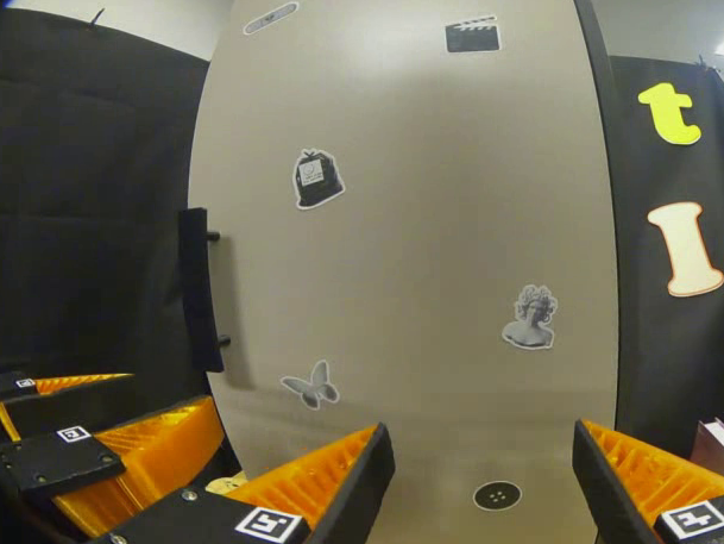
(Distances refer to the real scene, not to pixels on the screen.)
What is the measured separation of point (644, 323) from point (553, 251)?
2.549 feet

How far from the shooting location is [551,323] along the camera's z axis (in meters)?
0.248

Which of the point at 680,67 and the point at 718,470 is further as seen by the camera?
the point at 680,67

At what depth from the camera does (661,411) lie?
2.254 ft

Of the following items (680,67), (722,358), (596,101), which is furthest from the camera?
(680,67)

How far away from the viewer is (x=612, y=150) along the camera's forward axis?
23.1 centimetres

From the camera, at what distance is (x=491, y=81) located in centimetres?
25.3

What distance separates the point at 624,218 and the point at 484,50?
0.642 ft

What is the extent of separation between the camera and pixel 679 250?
0.758 metres

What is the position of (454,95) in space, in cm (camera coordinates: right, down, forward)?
(6.4, -15.6, 26.1)

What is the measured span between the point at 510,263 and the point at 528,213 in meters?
0.044

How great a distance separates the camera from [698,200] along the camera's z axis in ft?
2.495

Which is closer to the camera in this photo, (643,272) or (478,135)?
(478,135)

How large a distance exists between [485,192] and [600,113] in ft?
0.406

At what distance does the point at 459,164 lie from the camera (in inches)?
10.33

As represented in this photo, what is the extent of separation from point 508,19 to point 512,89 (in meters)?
0.089

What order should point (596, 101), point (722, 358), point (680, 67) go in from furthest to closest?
point (680, 67), point (722, 358), point (596, 101)

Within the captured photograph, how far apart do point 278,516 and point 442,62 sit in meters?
0.331

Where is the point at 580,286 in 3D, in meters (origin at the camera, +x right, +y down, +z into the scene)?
(0.157, 0.013, 0.242)

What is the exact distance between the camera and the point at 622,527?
0.063 m

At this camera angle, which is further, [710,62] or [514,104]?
[710,62]

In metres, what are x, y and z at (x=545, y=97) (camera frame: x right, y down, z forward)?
(0.134, -0.158, 0.243)

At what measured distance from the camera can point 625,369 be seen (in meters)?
0.233
